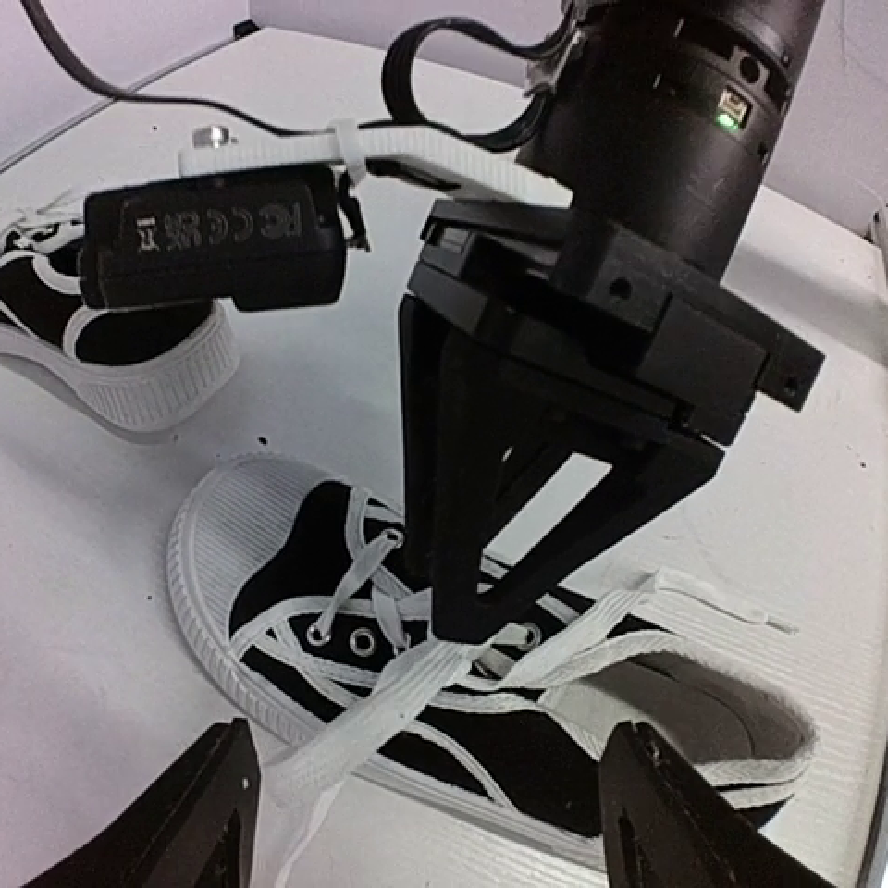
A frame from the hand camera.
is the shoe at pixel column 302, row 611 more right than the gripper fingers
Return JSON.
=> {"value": false}
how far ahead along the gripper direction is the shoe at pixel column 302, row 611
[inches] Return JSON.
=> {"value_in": 3.7}
